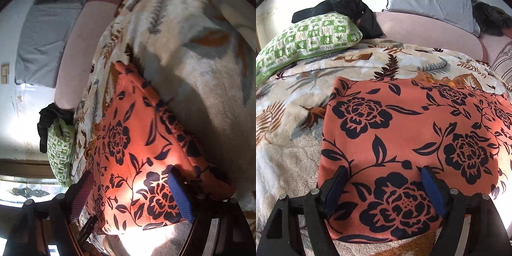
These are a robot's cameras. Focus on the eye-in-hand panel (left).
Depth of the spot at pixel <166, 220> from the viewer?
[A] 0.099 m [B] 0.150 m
A

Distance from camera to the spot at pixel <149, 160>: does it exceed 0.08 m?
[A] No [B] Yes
B

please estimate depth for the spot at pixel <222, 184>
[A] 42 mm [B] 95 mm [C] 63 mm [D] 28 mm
C

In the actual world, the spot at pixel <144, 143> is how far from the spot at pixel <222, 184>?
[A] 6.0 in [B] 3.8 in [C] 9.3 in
B

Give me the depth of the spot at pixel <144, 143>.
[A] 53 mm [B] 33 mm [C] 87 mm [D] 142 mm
D

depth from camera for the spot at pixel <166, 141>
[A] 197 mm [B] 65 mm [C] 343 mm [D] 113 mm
D

